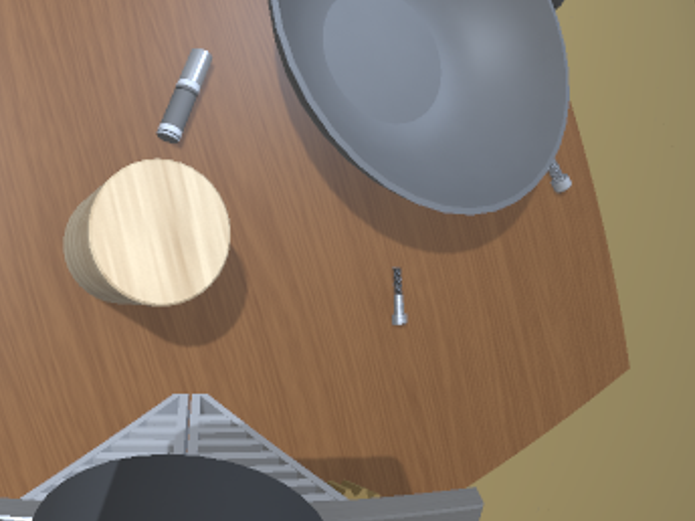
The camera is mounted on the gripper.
As for the battery seen at (184, 95) and the spot at pixel (657, 53), the farther away is the spot at pixel (657, 53).
The photo places the bolt seen at (399, 299) at a depth of 32 centimetres.
Along the camera's viewing axis, the spot at pixel (110, 368) is 25 centimetres out.
In camera coordinates, the cylinder seen at (148, 235) has a depth of 20 centimetres.
Looking through the camera, the bowl seen at (419, 35) is about 34 centimetres away.
Along the depth axis, the spot at pixel (590, 97) lies beyond the spot at pixel (310, 190) by 13 centimetres.
